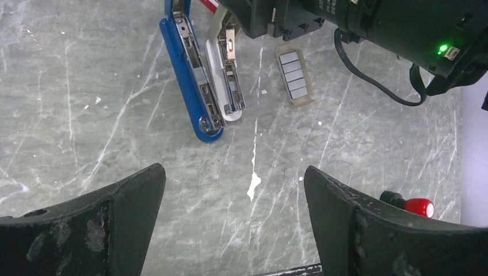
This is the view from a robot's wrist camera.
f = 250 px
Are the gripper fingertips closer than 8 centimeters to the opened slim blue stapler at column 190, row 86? no
